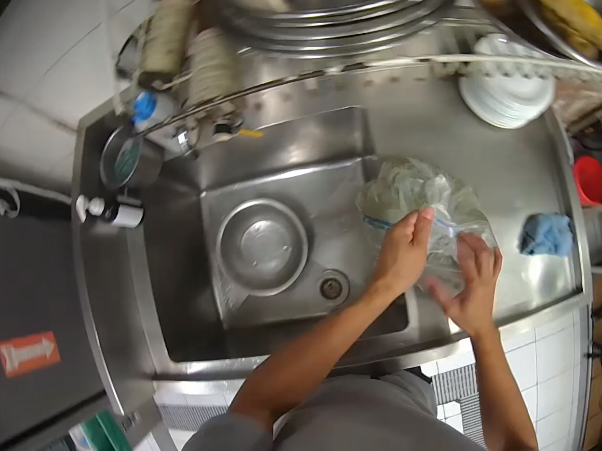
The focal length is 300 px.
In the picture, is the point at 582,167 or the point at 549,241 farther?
the point at 582,167

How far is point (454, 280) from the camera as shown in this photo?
1.474 feet

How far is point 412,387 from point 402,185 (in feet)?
1.315

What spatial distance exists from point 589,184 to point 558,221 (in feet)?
3.128

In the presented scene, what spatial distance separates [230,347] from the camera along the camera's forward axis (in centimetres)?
97.5

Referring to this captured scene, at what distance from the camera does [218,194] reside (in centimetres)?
100.0

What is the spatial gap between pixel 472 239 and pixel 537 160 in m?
0.353

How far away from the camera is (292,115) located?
2.200ft

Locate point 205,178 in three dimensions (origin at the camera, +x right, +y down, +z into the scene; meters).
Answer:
(-0.348, -0.167, 1.021)

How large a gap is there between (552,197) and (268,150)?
2.826 ft

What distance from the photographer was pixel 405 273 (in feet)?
1.183

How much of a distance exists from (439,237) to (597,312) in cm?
147.5

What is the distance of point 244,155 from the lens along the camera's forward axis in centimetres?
99.1

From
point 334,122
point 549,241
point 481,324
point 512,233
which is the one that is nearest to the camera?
point 481,324

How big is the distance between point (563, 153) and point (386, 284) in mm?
589

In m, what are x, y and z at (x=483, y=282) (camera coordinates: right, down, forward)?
(0.271, 0.087, 0.379)

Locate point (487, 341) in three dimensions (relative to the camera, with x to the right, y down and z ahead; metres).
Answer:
(0.279, 0.181, 0.365)

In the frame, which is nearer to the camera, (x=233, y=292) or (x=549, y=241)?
(x=549, y=241)

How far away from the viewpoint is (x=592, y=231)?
3.644 feet

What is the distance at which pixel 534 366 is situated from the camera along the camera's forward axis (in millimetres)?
1142

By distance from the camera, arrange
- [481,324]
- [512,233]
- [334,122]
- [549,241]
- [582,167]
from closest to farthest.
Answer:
[481,324], [549,241], [512,233], [334,122], [582,167]

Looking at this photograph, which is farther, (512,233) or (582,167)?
(582,167)

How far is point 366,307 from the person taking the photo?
1.199 feet
